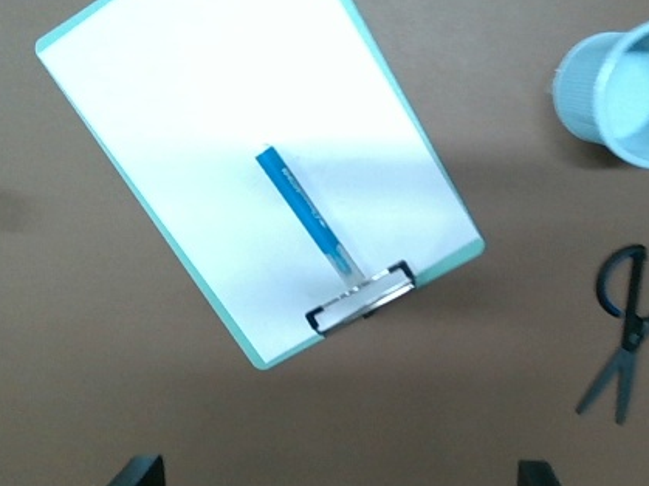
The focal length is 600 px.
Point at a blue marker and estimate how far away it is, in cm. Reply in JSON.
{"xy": [278, 171], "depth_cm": 45.5}
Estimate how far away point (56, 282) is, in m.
0.494
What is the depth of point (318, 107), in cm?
45.5
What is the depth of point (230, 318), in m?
0.502
